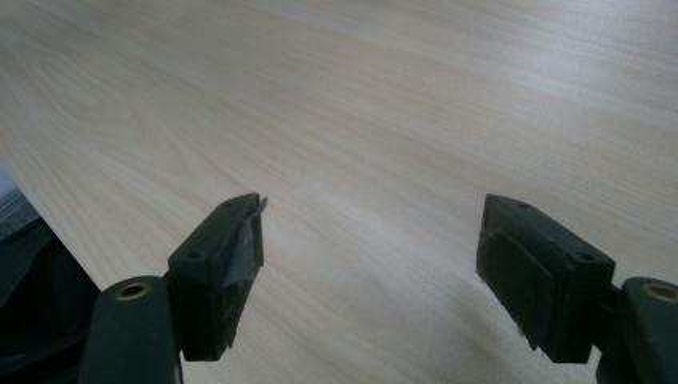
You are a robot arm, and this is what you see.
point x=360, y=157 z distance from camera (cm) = 16.5
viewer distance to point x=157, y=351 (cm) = 5.2
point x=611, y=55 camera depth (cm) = 17.1
